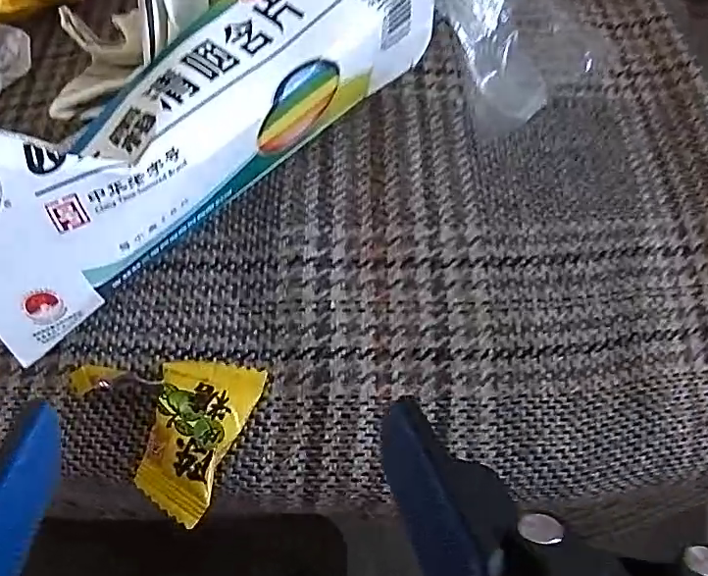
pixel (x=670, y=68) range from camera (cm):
21
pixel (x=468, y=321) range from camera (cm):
17
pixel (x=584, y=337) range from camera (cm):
17
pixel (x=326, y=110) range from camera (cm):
18
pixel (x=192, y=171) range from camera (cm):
14
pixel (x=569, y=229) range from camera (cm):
18
